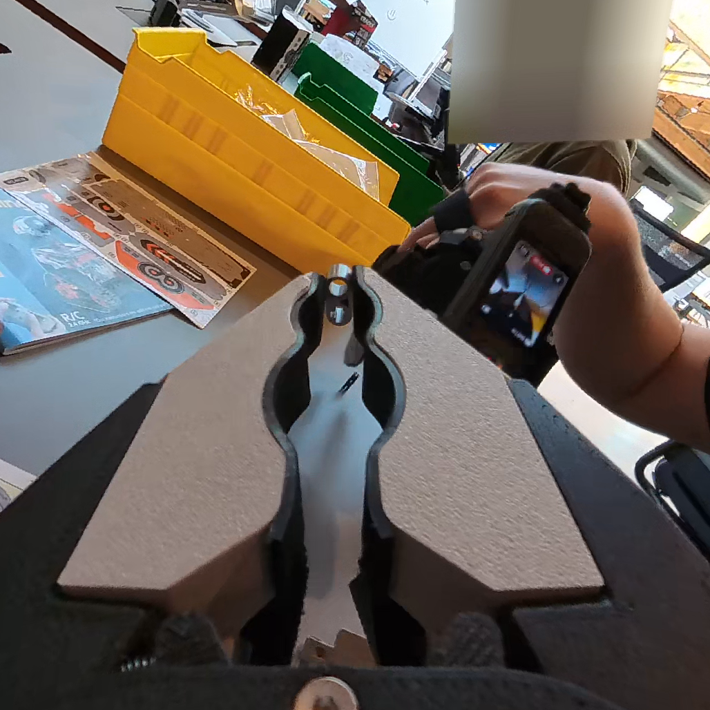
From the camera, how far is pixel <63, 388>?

26.3 cm.

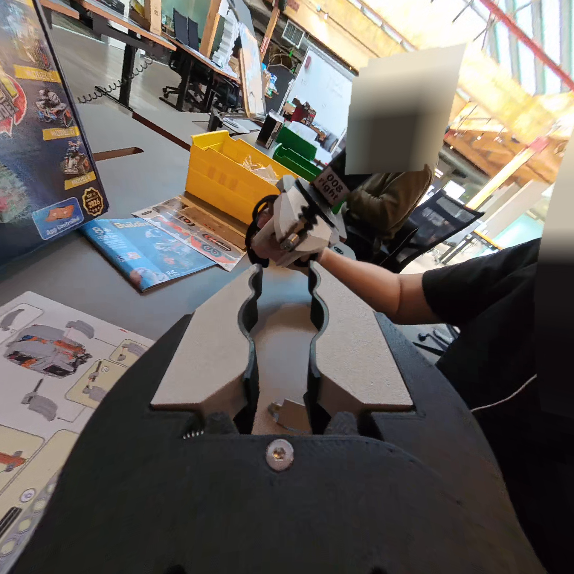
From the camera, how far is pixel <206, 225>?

43.1 cm.

